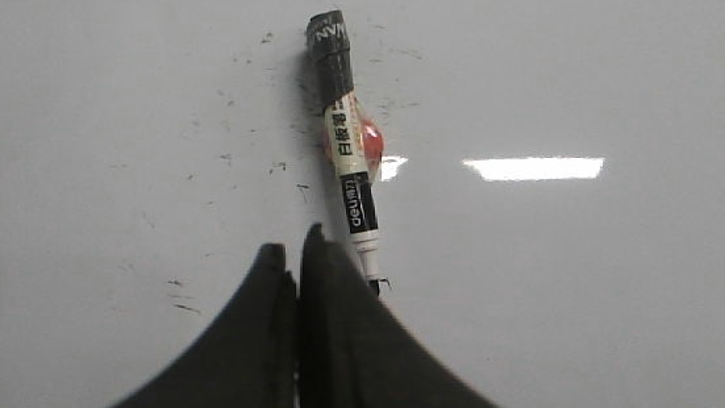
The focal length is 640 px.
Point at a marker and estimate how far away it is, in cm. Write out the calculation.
Location: (328, 45)
Edges: (322, 14), (378, 285)
Size in pixels = √((378 - 322)² + (285 - 14)²) = 277 px
Actual size ≈ 13.6 cm
Distance = focal length · actual size / size in pixels = 640 · 13.6 / 277 = 31.4 cm
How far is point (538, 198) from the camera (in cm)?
32.5
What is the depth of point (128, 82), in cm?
34.2
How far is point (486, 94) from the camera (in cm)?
33.2
